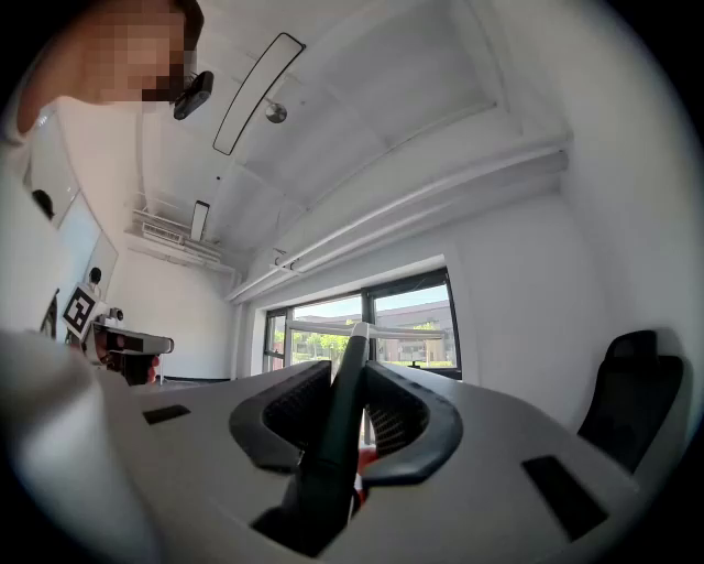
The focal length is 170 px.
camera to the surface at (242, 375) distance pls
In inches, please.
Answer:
I'd say 122.1 inches.
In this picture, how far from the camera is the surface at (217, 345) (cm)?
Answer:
Somewhere near 312.7 centimetres.
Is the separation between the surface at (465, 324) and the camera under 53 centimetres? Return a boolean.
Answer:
false
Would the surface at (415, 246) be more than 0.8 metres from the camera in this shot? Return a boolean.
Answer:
true
